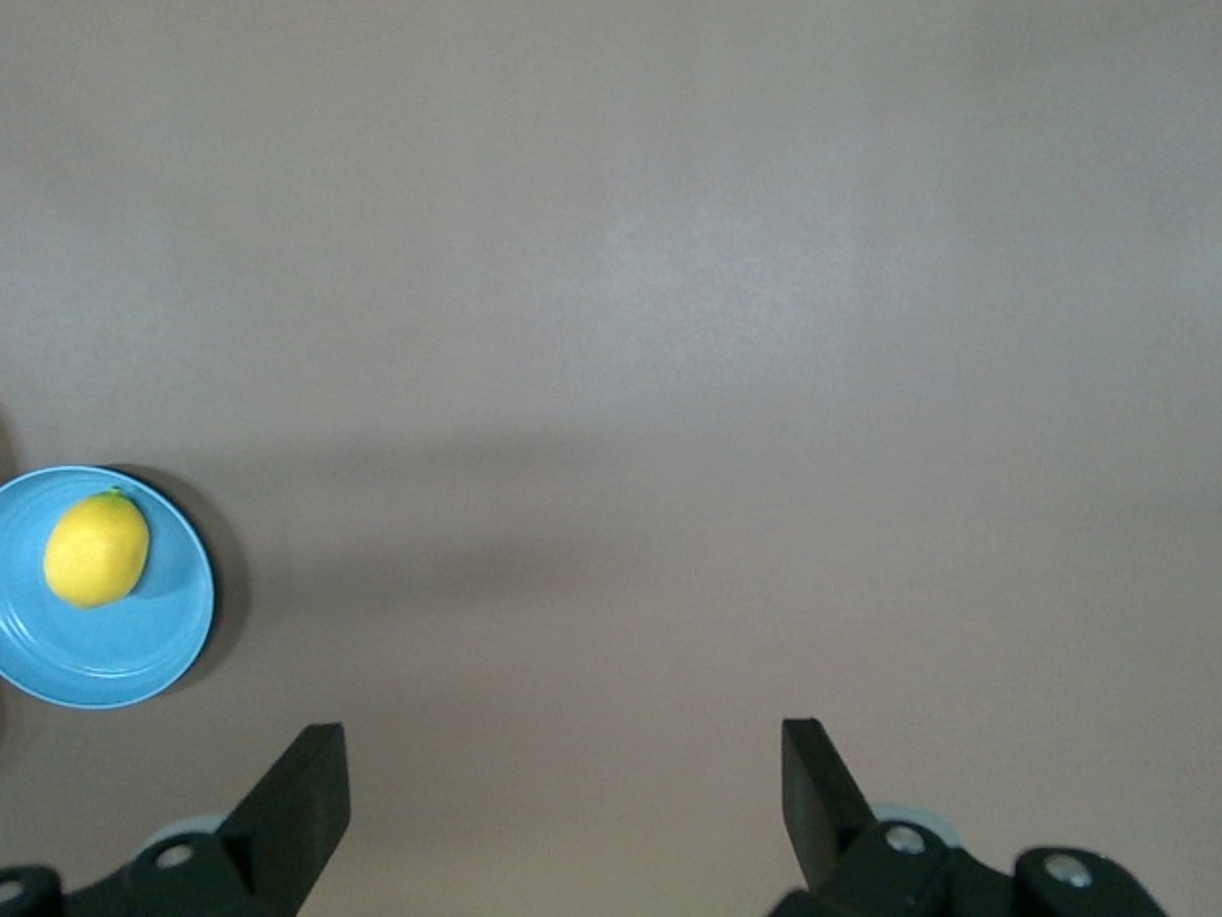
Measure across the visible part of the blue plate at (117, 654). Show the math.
Actual size ≈ 19.4 cm
Edges: (106, 470), (106, 707)
Apparent size = 707 − 470 = 237 px
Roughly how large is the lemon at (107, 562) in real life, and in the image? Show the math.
Actual size ≈ 7.0 cm
Edges: (63, 518), (133, 588)
Apparent size = √((133 − 63)² + (588 − 518)²) = 99 px
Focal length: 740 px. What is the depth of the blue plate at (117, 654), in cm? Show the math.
Distance = focal length × actual size / apparent size = 740 × 19.4 / 237 = 60.6 cm
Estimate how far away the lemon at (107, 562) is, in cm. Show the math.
Distance = focal length × actual size / apparent size = 740 × 7.0 / 99 = 52.3 cm
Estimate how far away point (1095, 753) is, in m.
0.645
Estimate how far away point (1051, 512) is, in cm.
61.4
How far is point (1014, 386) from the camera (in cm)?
59.9
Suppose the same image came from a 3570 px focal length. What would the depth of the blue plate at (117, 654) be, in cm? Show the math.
Distance = focal length × actual size / apparent size = 3570 × 19.4 / 237 = 292.2 cm
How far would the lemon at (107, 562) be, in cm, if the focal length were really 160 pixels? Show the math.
Distance = focal length × actual size / apparent size = 160 × 7.0 / 99 = 11.3 cm
